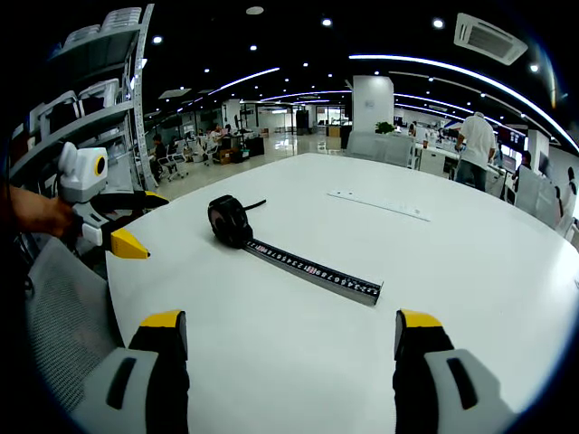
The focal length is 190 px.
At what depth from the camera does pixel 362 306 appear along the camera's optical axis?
0.221 m

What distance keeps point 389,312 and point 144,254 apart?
0.296 m

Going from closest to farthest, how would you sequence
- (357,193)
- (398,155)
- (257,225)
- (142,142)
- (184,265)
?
(184,265), (257,225), (357,193), (142,142), (398,155)

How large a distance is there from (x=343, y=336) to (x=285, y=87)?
660.9 centimetres

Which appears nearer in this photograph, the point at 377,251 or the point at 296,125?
the point at 377,251

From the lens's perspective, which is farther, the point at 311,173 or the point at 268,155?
the point at 268,155

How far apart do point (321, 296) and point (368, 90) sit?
19.190 ft

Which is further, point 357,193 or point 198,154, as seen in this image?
point 198,154

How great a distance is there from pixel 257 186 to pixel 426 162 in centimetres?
334.6

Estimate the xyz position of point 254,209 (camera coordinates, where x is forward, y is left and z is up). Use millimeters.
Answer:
(477, 97, 37)

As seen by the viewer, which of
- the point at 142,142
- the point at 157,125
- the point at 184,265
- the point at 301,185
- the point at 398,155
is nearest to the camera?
the point at 184,265

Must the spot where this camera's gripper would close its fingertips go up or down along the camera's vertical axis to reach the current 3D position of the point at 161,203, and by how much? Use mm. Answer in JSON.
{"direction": "up", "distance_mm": 97}

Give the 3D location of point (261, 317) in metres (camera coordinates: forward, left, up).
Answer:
(0.214, 0.039, -0.116)

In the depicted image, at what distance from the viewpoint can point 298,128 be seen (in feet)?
17.074

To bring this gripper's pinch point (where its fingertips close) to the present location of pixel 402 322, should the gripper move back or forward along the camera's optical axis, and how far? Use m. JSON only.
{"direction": "back", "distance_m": 0.040}

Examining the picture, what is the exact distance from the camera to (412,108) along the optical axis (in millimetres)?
4656

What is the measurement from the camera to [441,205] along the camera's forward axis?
47.6 centimetres

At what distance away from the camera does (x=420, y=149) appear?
8.634 feet

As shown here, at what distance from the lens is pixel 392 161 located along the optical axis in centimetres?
108.7

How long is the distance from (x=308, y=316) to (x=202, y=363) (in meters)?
0.141

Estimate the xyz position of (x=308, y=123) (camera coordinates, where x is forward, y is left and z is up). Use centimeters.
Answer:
(518.0, -48.2, 301.8)

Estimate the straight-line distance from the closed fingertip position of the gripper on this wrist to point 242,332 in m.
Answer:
0.115

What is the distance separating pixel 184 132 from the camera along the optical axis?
16.306 ft

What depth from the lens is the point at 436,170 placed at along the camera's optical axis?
102.96 inches

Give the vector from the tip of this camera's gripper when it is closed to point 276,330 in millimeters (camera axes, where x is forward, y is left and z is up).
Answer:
(73, 23, -62)

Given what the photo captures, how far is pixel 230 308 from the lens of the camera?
22.4 centimetres

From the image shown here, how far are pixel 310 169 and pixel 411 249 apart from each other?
58.1cm
